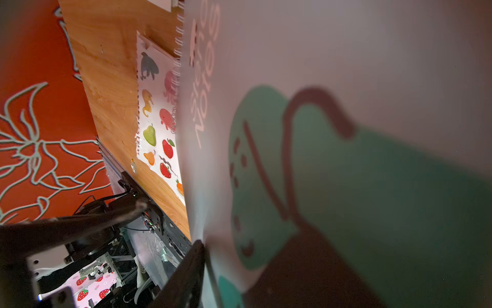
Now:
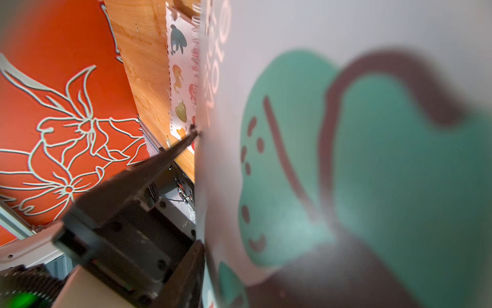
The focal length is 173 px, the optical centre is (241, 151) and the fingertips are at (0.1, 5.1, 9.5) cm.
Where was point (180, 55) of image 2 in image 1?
[151, 81]
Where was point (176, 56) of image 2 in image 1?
[146, 82]
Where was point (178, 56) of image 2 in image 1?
[149, 82]
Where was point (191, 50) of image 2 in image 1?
[163, 77]
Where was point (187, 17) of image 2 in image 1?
[159, 47]
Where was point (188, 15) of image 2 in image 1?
[161, 45]
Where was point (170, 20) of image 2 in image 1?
[141, 48]
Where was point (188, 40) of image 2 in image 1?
[162, 68]
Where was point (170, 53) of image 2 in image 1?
[139, 77]
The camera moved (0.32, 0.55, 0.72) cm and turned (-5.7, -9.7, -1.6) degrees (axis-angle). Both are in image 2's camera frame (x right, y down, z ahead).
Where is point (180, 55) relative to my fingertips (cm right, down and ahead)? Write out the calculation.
In image 1: (151, 81)
Lens distortion: small
Without the rotation = (151, 81) rotated by (5.7, 9.7, 1.6) degrees = (185, 64)
Disparity in y = 64 − 55 = 9 px, too small to triangulate
Depth ≈ 21.8 cm
Right of the camera ≈ -7.7 cm
Down from the camera ≈ -11.2 cm
From the fingertips = (right, down, depth) − fingertips = (-7.7, -11.2, 21.8) − (0.1, 5.1, 9.5) = (-7.8, -16.3, 12.3) cm
Between the fingers? no
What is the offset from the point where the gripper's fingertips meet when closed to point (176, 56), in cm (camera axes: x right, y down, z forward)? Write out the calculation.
In image 1: (146, 82)
Lens distortion: small
Without the rotation = (146, 82) rotated by (5.7, 9.7, 1.6) degrees = (180, 65)
Disparity in y = 65 − 56 = 9 px, too small to triangulate
Depth ≈ 22.6 cm
Right of the camera ≈ -8.6 cm
Down from the camera ≈ -11.5 cm
From the fingertips = (right, down, depth) − fingertips = (-8.6, -11.5, 22.6) − (0.1, 5.1, 9.5) = (-8.7, -16.6, 13.1) cm
Between the fingers? no
